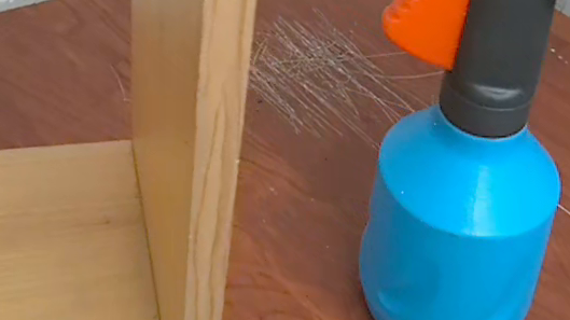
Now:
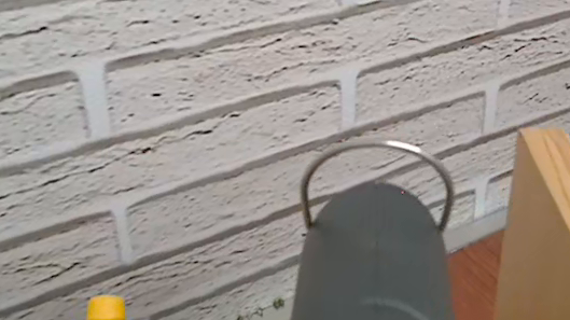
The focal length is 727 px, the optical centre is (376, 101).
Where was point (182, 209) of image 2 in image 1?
out of view
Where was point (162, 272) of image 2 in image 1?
out of view
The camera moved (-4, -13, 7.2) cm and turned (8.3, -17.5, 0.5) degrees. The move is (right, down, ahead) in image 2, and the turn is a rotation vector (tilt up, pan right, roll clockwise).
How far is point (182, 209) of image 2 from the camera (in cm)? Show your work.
Match in image 1: out of view, so can't triangulate
Depth by eye ~ 49.0 cm
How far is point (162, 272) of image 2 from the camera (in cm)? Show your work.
Match in image 1: out of view, so can't triangulate
Depth by eye ~ 50.2 cm
